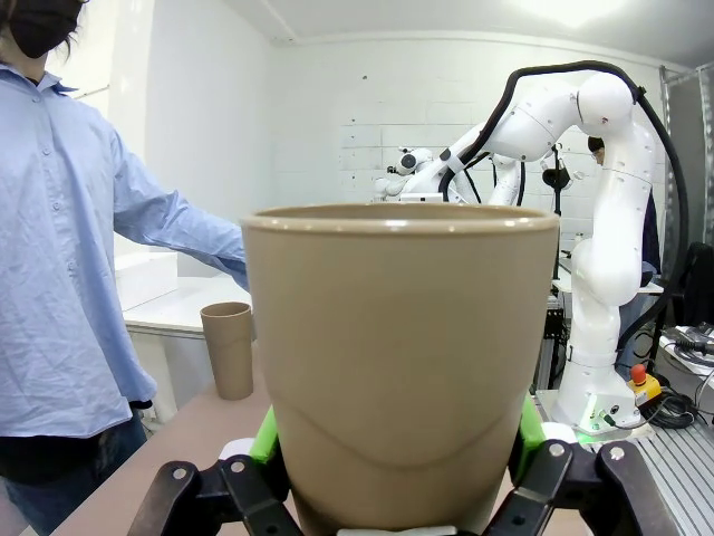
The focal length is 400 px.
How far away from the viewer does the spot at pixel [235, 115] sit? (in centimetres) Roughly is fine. Roughly 275 centimetres
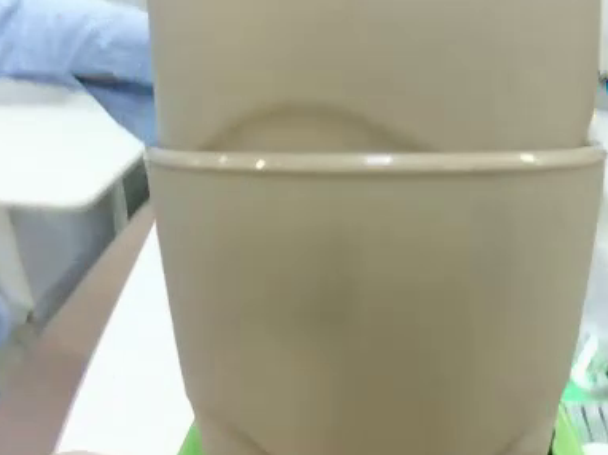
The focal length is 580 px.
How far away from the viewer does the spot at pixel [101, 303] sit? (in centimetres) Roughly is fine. Roughly 77 centimetres
